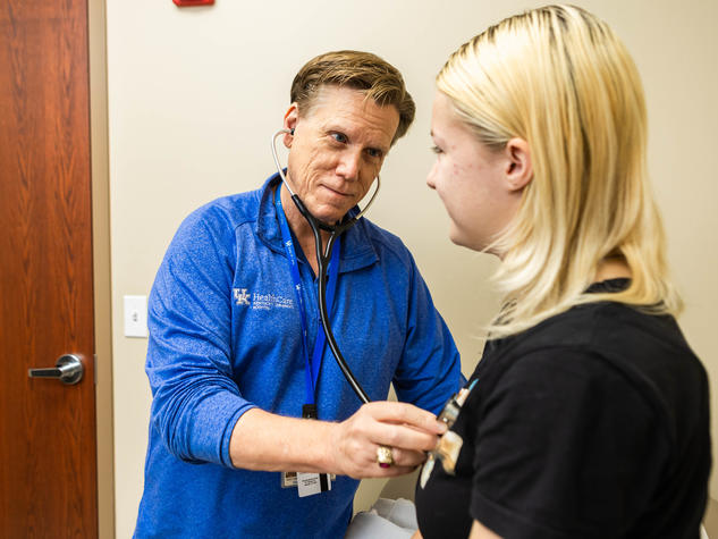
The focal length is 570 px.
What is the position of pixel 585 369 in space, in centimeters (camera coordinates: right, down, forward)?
(20, 9, 52)

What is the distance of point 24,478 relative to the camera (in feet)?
5.79

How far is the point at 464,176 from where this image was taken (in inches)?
28.7

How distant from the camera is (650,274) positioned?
0.65 metres

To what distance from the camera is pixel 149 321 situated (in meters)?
1.07

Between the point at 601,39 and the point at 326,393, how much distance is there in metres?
0.79

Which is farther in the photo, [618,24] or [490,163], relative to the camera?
[618,24]

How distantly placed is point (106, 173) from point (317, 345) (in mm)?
988

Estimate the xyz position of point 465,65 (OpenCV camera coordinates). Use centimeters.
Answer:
(13, -25, 71)

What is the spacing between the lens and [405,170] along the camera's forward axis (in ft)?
5.11

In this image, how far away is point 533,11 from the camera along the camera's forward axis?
2.30ft

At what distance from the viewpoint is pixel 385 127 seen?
1153mm

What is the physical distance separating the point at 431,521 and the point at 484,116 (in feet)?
1.60

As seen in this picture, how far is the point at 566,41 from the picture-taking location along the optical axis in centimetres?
65

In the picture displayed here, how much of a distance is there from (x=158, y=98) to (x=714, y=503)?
1.77 metres

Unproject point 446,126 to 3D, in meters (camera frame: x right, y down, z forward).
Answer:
(0.11, -0.18, 0.74)

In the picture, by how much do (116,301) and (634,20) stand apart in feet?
5.30

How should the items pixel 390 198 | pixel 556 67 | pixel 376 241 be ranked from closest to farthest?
pixel 556 67 < pixel 376 241 < pixel 390 198

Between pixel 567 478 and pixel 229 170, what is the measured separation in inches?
53.7

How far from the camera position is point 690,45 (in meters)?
1.40

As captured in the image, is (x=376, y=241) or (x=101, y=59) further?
(x=101, y=59)

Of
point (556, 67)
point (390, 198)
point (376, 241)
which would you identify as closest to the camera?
point (556, 67)
